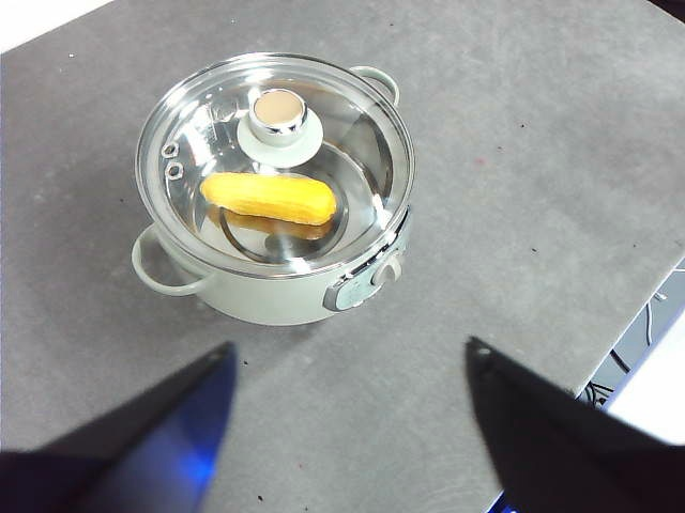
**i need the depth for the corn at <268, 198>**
45.0cm

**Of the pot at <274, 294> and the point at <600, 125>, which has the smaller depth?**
the pot at <274, 294>

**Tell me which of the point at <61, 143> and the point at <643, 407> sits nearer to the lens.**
the point at <643, 407>

